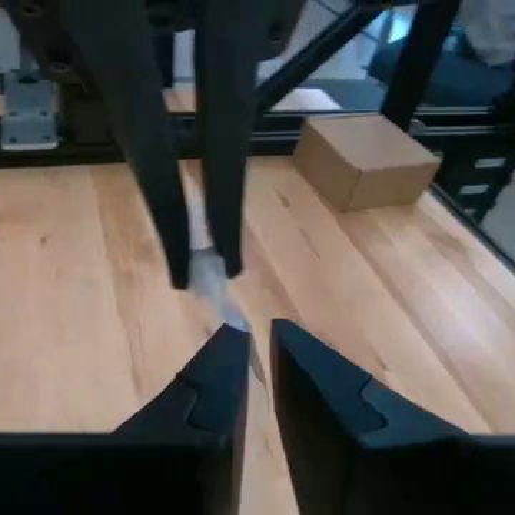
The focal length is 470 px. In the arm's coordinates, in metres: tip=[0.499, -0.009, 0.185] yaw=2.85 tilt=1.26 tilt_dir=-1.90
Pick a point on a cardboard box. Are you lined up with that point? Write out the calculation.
Cardboard box: at (362, 162)
Going straight down, the gripper lands: below the picture
Error right in the picture: about 0.138 m
Error up in the picture: about 0.339 m
Picture right, in the arm's axes = (cos(yaw), sin(yaw)) = (cos(2.85), sin(2.85)) = (-0.958, 0.287)
Picture up, in the arm's axes = (-sin(yaw), cos(yaw)) = (-0.287, -0.958)
Move = error right * picture right + error up * picture up = 0.138 * (-0.958, 0.287) + 0.339 * (-0.287, -0.958) = (-0.229, -0.285) m
Target = tip + move = (0.499, -0.009) + (-0.229, -0.285) = (0.270, -0.294) m
Length of the move = sqrt((-0.229)^2 + (-0.285)^2) = 0.366 m
Lined up (within 0.02 m)? 0.366 >= 0.02, so no
